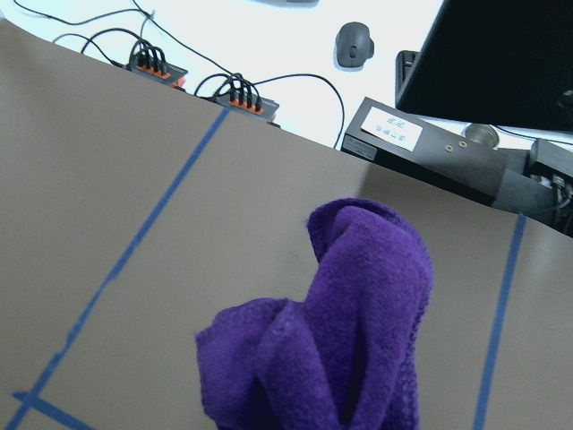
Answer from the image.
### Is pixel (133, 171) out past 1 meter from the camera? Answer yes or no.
No

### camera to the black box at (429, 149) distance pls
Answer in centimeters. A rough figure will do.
59 centimeters

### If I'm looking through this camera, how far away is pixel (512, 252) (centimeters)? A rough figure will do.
48 centimeters

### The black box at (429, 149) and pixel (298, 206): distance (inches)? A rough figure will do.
9 inches

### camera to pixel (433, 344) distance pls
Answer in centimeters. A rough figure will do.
43 centimeters

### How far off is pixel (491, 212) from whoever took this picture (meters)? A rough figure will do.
0.50 meters

